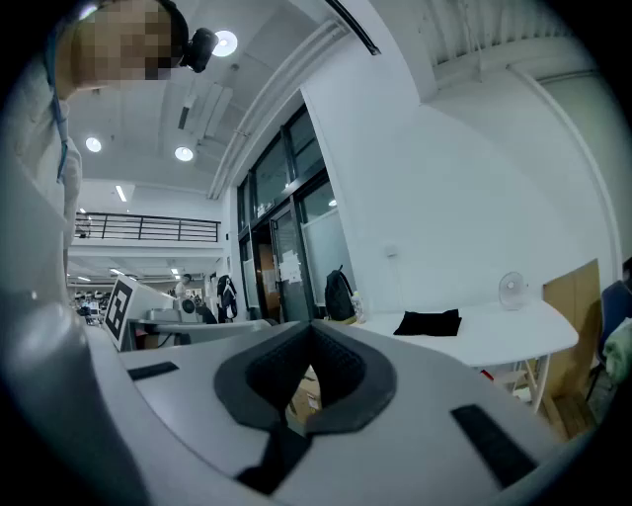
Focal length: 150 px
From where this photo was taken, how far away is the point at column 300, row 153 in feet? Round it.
Maybe 9 feet.

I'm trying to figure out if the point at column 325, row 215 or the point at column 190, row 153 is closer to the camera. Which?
Going with the point at column 325, row 215.

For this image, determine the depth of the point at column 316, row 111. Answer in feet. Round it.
6 feet or so.

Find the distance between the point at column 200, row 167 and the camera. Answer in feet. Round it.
Looks like 12 feet.

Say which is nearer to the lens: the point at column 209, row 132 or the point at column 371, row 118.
The nearer one is the point at column 371, row 118.

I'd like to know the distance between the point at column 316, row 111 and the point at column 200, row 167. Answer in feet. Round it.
About 14 feet.

